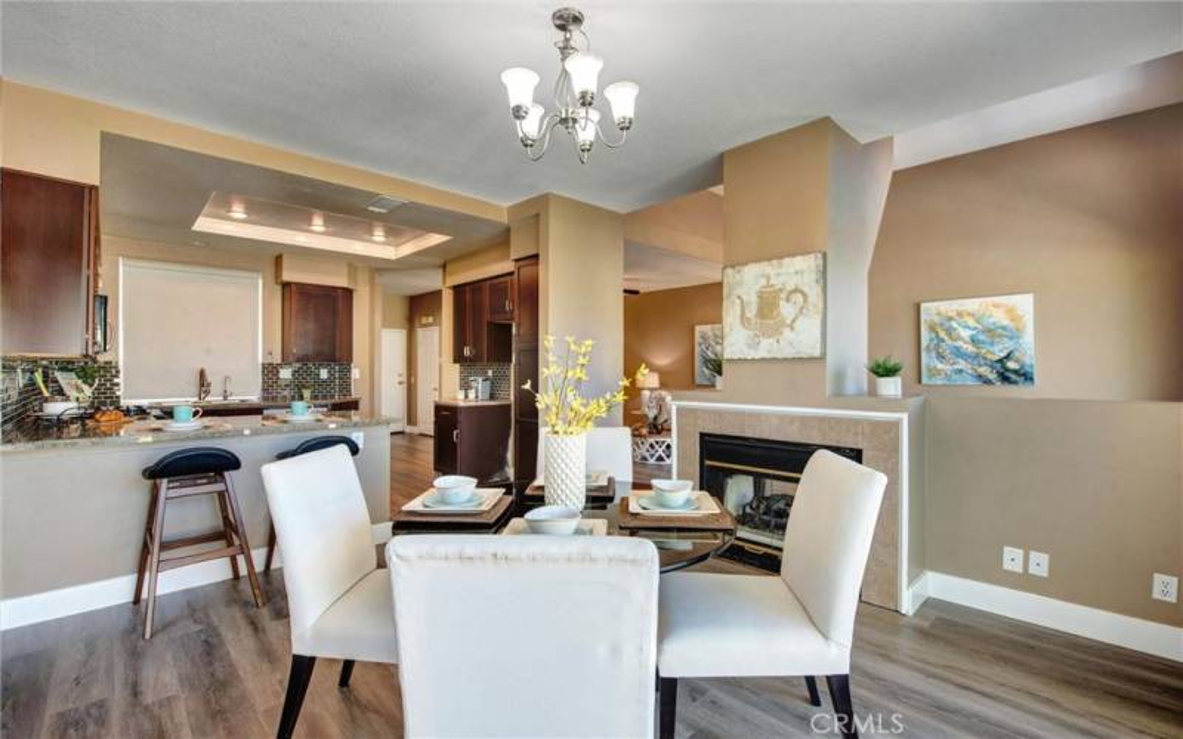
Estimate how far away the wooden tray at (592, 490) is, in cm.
206.2
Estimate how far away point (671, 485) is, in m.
1.974
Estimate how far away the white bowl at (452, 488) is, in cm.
185.9
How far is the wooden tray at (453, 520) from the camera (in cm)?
168.3
